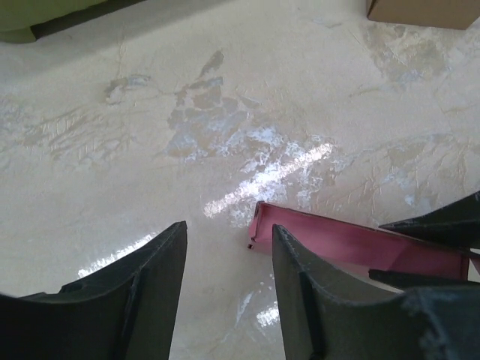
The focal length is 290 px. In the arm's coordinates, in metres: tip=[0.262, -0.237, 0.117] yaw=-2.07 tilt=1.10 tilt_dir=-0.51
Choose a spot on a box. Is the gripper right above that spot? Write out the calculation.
Box: at (452, 14)
Where the gripper would land: (230, 241)
Error right in the picture ≈ 0.221 m
Error up in the picture ≈ 0.224 m
Picture right, in the arm's axes = (cos(yaw), sin(yaw)) = (cos(-2.07), sin(-2.07)) = (-0.479, -0.878)
Picture up, in the arm's axes = (-sin(yaw), cos(yaw)) = (0.878, -0.479)
Move = error right × picture right + error up × picture up = 0.221 × (-0.479, -0.878) + 0.224 × (0.878, -0.479) = (0.091, -0.301) m
Target = tip + move = (0.262, -0.237) + (0.091, -0.301) = (0.353, -0.538) m
Distance to move = √(0.091² + (-0.301)²) = 0.314 m
Lined up (within 0.02 m)? 0.314 ≥ 0.02, so no
